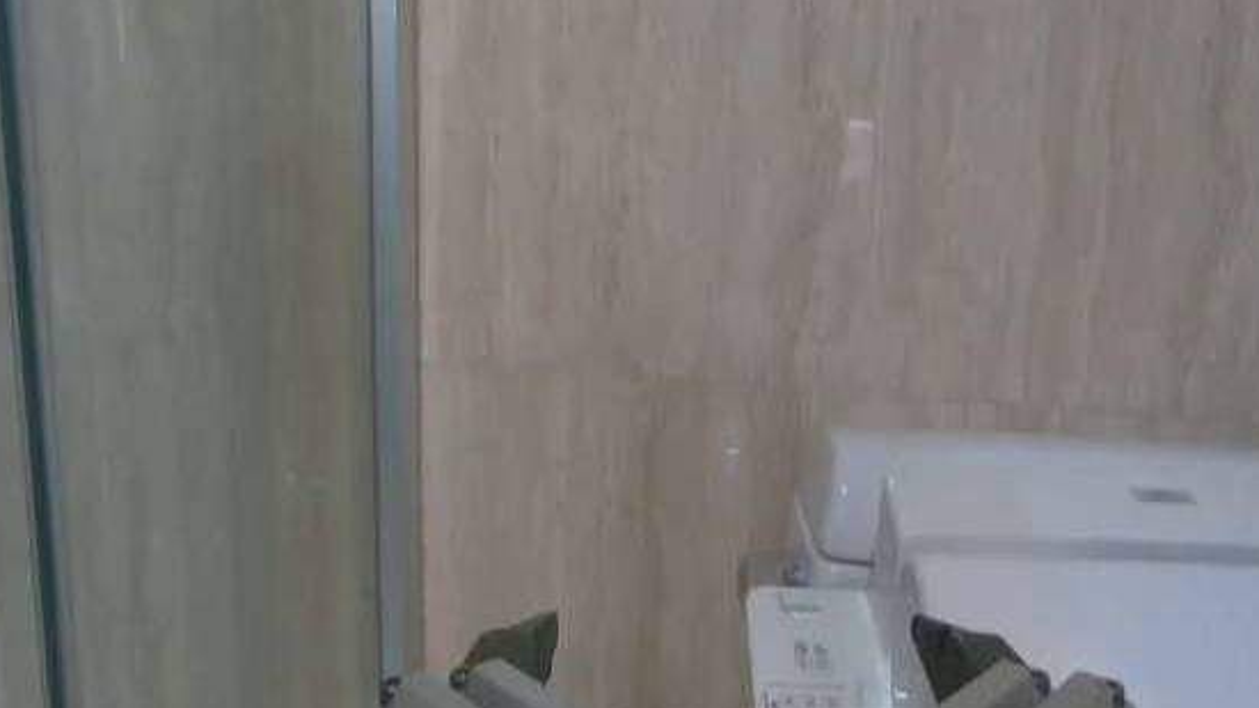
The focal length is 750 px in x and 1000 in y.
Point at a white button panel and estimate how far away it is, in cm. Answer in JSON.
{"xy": [822, 663], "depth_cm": 47.7}
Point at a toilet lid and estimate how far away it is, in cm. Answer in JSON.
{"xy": [1207, 624], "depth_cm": 39.9}
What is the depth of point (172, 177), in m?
0.67
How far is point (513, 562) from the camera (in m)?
0.73
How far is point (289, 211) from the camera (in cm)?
67.4
